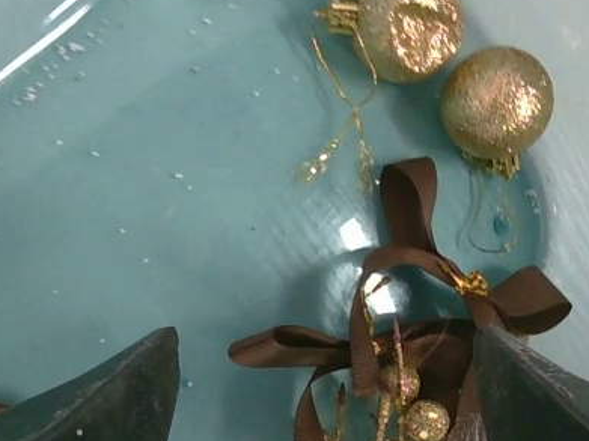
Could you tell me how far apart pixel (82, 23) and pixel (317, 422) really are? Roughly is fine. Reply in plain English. approx 0.14 m
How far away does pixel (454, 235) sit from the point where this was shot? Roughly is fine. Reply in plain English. Estimated at 0.22 m.
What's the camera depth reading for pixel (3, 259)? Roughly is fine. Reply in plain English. Roughly 0.17 m.
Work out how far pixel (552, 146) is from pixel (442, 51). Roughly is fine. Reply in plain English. I'd say 0.08 m.
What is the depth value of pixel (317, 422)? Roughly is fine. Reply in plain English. About 0.18 m from the camera.
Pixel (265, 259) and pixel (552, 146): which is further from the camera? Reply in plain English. Pixel (552, 146) is further away.
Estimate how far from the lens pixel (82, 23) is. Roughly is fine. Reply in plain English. Roughly 0.19 m.
